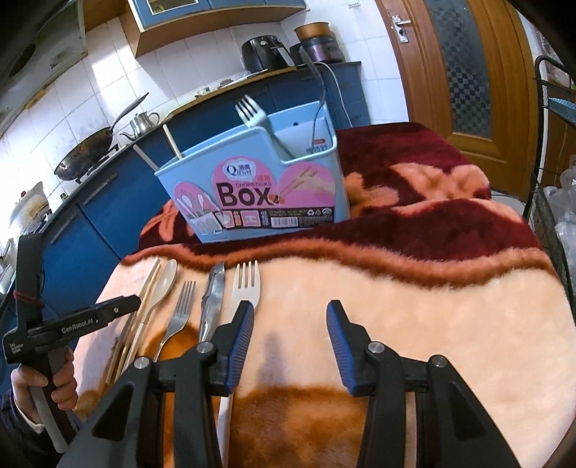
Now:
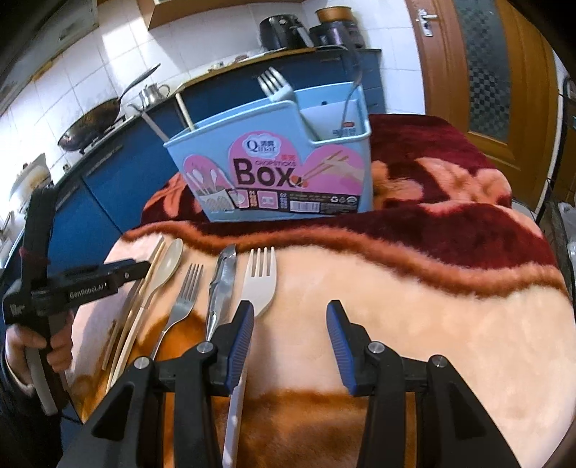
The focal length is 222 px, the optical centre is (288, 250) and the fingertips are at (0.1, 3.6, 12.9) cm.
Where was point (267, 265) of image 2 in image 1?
[252, 277]
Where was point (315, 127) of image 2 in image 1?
[288, 147]
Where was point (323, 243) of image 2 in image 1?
[301, 253]
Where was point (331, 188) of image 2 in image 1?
[305, 203]
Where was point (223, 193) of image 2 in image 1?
[210, 215]
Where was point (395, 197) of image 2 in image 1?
[371, 204]
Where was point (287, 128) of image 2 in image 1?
[260, 152]
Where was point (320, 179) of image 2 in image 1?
[294, 195]
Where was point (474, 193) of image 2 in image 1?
[449, 190]
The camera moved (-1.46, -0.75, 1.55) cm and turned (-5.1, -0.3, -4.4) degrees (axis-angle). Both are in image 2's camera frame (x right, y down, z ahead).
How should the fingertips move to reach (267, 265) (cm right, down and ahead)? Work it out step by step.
Match in image 1: (252, 277)
Lens distortion: small
Corrected for the turn = (252, 277) rotated by (5.1, 0.3, 4.4) degrees = (252, 254)
Shift in x = 252 - 267 = -15 px
Pixels from centre = 252 - 288 = -36 px
Depth = (focal length * move right - pixels from centre * move ahead) / shift = (222 * (-1.46) - (-36) * 1.55) / (-15) = (-324.12 - (-55.8)) / (-15) = -268.32 / (-15) = 17.9 cm
Right of the camera = (x - centre x) * depth / focal length = (267 - 288) * 17.9 / 222 = -1.7 cm
Down from the camera = (y - centre y) * depth / focal length = (265 - 250) * 17.9 / 222 = 1.2 cm
From the fingertips = (right, down, depth) - fingertips = (-1.7, 1.2, 17.9) - (0.1, 3.6, 12.9) = (-1.8, -2.4, 5.0) cm
Between the fingers? no
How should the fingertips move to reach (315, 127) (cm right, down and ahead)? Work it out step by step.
Match in image 1: (288, 147)
Lens distortion: too large to triangulate
Depth by eye ~ 19.0 cm
Right of the camera ~ 2.6 cm
Down from the camera ~ -11.9 cm
From the fingertips = (right, down, depth) - fingertips = (2.6, -11.9, 19.0) - (0.1, 3.6, 12.9) = (2.5, -15.5, 6.1) cm
Between the fingers? no
